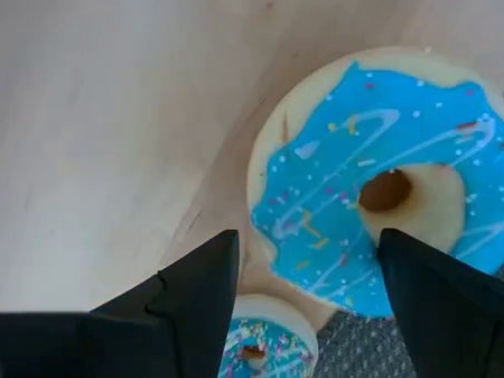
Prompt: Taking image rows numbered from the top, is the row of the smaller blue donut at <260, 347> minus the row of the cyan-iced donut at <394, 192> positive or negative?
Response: Positive

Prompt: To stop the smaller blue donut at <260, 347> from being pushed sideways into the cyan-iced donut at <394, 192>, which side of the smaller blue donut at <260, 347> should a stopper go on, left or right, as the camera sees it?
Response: Right

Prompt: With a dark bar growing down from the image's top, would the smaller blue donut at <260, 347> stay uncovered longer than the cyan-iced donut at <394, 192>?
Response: Yes

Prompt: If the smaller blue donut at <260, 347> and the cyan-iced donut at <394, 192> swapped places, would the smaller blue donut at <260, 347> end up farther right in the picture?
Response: Yes

